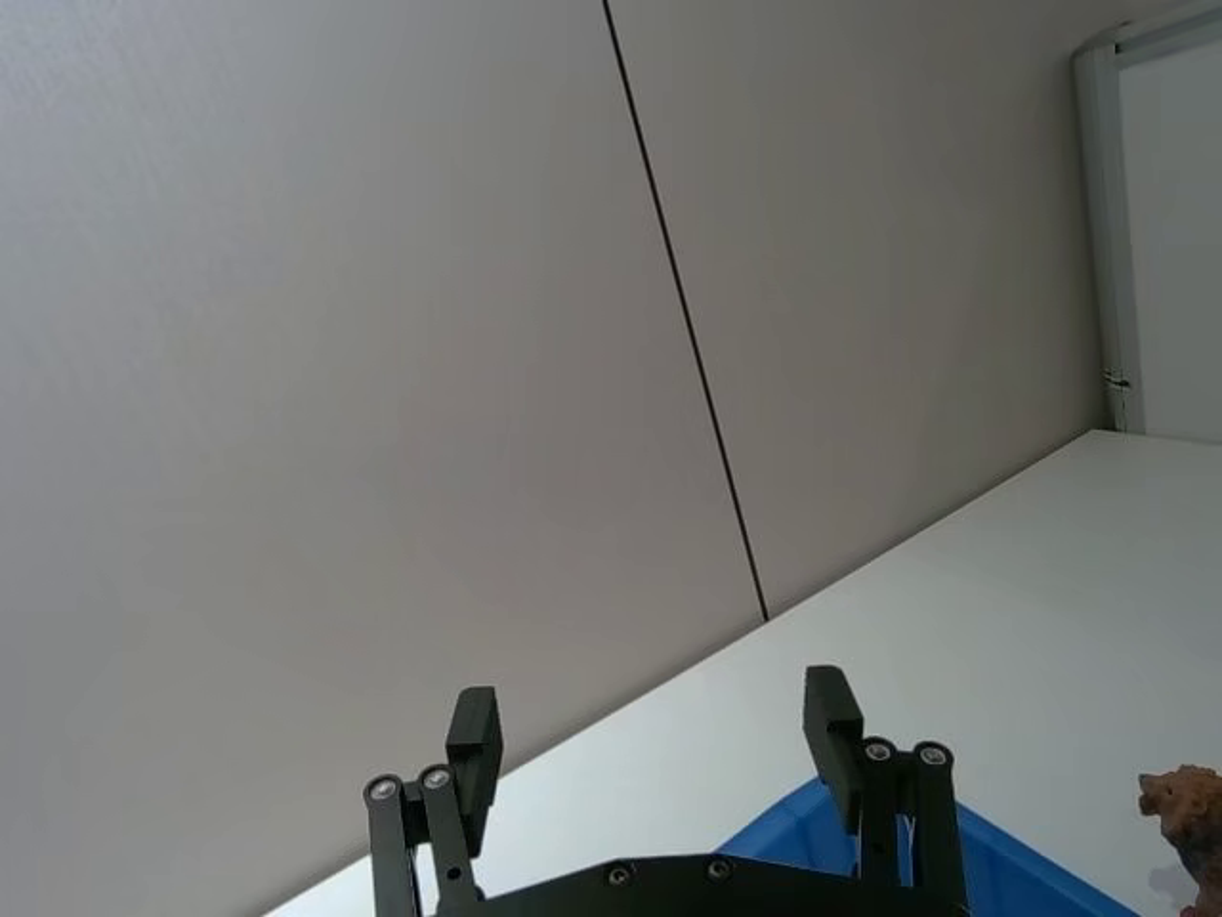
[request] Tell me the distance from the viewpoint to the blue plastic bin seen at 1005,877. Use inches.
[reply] approximately 11.3 inches
